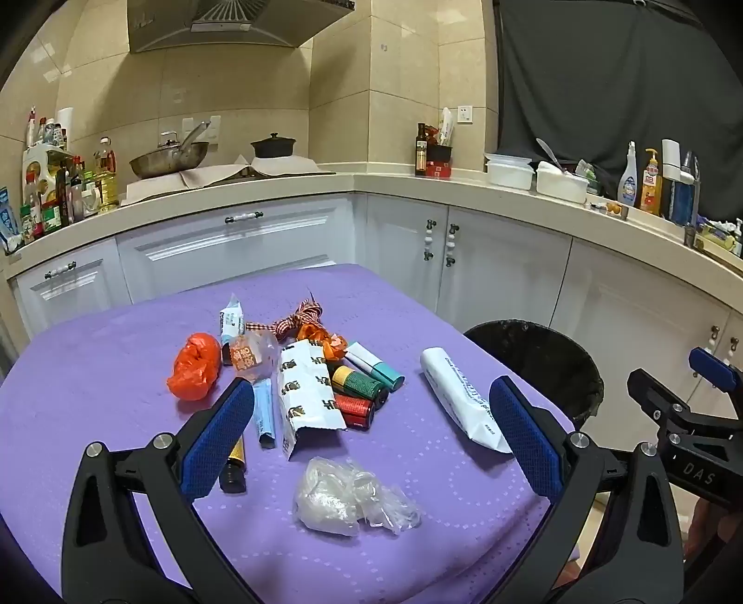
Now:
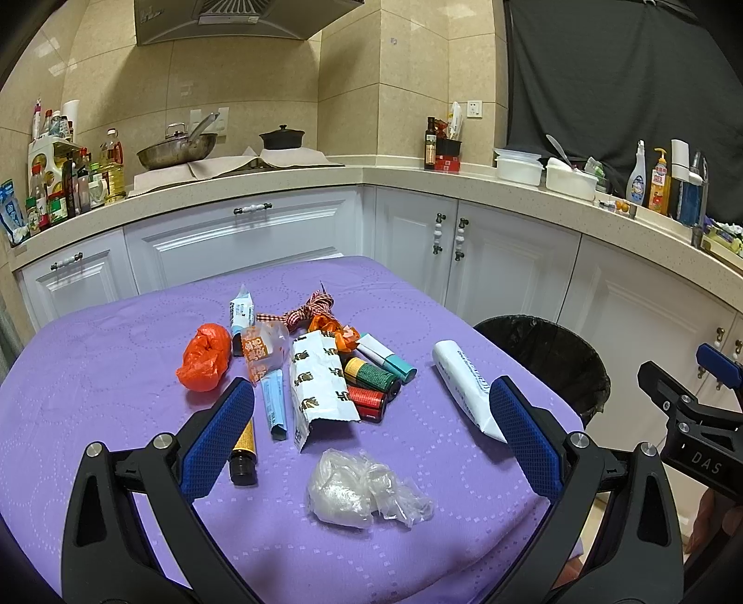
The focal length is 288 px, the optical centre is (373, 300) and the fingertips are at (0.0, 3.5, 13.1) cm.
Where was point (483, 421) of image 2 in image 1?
[471, 428]
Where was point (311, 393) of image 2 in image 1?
[298, 402]
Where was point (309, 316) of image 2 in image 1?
[298, 325]
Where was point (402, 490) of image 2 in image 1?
[389, 498]
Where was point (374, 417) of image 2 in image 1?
[361, 425]
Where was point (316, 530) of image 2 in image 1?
[304, 537]
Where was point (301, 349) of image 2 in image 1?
[288, 358]
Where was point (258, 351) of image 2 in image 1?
[247, 360]
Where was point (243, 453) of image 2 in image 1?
[232, 461]
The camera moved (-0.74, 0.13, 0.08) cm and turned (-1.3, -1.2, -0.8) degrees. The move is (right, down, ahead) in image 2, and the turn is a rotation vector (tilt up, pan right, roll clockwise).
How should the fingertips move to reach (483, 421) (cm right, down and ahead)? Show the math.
Match in image 1: (471, 428)
Lens distortion: too large to triangulate
Estimated depth ≈ 20.3 cm
Right of the camera ≈ 8.8 cm
Down from the camera ≈ 9.6 cm
From the fingertips = (right, down, depth) - fingertips = (8.8, 9.6, 20.3) - (0.0, 3.5, 13.1) = (8.8, 6.1, 7.2) cm
Would the fingertips close on that exact spot? no
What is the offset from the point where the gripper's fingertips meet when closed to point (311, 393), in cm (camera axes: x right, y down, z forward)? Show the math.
Match in image 1: (298, 402)
Lens distortion: small
Corrected for the turn = (298, 402) rotated by (1.3, 1.2, 0.8) degrees = (304, 393)
Parallax in x = 304 - 311 = -7 px, too small to triangulate
Estimated depth ≈ 20.7 cm
Right of the camera ≈ -4.7 cm
Down from the camera ≈ 7.0 cm
From the fingertips = (right, down, depth) - fingertips = (-4.7, 7.0, 20.7) - (0.0, 3.5, 13.1) = (-4.7, 3.5, 7.6) cm
Would the fingertips close on that exact spot? no
